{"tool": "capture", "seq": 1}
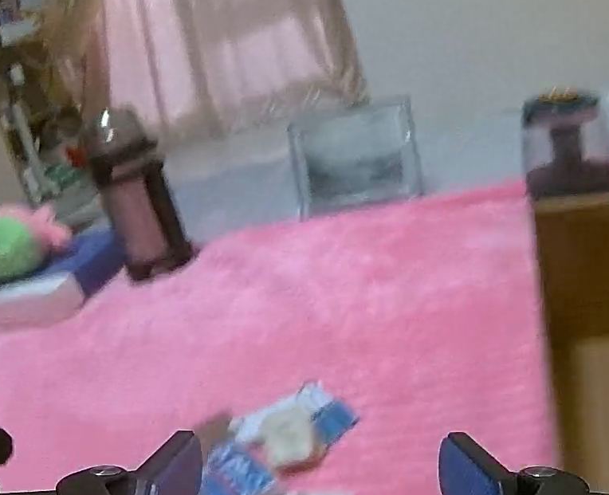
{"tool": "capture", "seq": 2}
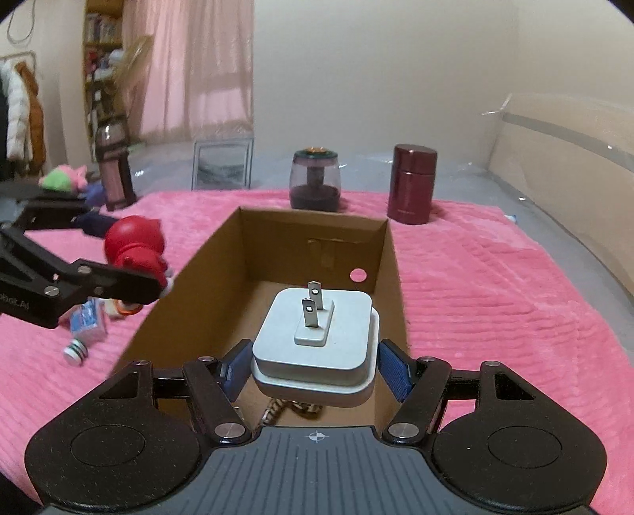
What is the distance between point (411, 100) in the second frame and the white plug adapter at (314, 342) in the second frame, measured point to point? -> ~1.45 m
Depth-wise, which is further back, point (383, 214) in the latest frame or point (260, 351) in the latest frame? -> Point (383, 214) in the latest frame
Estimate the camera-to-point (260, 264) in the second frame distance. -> ~0.46 m
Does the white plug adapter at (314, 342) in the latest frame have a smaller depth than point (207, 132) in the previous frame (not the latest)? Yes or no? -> Yes
